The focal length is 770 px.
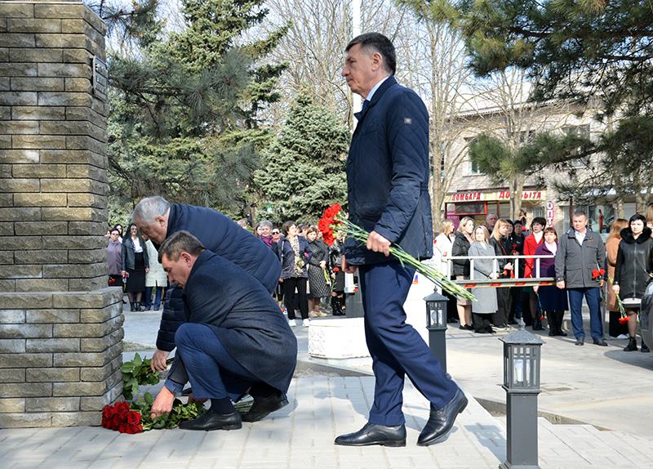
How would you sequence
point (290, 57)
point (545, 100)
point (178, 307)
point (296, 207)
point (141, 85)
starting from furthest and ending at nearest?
point (290, 57) > point (296, 207) > point (545, 100) > point (141, 85) > point (178, 307)

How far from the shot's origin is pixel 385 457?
14.5 feet

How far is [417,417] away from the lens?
217 inches

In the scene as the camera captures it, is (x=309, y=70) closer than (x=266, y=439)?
No

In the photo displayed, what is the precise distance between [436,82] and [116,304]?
105ft

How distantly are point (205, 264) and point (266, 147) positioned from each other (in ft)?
78.4

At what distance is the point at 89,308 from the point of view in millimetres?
5129

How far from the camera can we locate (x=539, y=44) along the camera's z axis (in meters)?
12.6

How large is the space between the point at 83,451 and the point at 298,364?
450cm

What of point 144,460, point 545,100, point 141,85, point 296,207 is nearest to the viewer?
point 144,460

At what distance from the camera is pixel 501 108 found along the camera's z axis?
38.0 metres

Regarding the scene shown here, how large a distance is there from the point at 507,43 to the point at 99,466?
10322 millimetres

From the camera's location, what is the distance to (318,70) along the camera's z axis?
36.3 m

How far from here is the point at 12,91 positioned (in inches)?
204

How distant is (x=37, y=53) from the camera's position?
516 centimetres

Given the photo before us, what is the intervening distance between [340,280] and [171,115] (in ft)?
17.9

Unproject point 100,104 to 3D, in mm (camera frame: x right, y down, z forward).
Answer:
(-1624, -931, 5535)

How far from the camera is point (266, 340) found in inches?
199

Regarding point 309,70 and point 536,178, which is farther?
point 309,70

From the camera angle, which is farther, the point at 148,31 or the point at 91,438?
the point at 148,31

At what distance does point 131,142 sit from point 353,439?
9.69 m

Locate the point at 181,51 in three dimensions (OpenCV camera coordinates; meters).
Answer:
(-5.38, -6.81, 28.58)

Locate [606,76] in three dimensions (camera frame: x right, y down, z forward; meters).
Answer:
(4.86, -2.74, 13.34)
